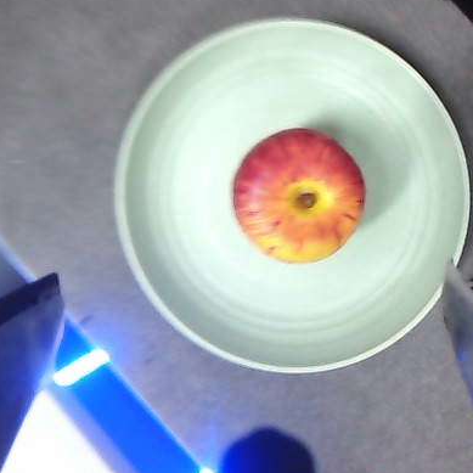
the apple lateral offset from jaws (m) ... right 0.020
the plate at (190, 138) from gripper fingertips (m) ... 0.204
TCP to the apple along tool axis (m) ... 0.131
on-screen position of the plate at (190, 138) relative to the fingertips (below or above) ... above
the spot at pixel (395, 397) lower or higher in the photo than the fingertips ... lower
